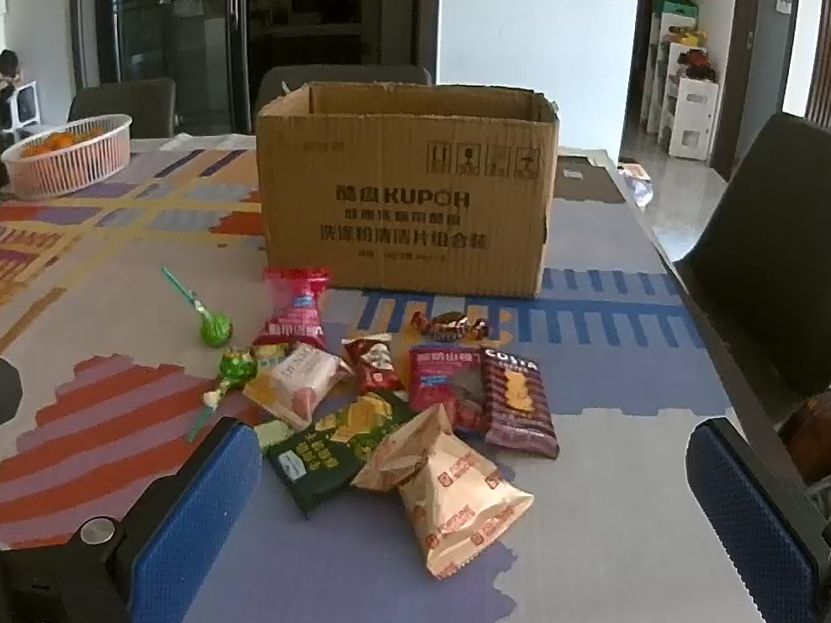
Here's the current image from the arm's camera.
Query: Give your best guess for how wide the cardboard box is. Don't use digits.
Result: twenty-two centimetres
